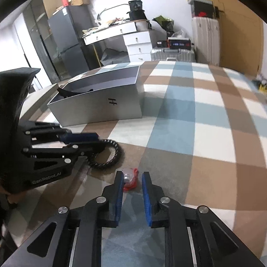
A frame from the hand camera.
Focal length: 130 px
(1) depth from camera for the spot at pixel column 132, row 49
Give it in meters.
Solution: 1.390
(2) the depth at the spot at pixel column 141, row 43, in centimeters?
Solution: 128.5
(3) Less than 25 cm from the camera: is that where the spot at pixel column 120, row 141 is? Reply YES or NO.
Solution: YES
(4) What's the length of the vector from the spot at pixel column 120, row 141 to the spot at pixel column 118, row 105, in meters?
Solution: 0.059
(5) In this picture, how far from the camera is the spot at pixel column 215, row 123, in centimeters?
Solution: 17.6
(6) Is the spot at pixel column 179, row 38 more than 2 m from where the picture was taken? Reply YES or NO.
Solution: NO
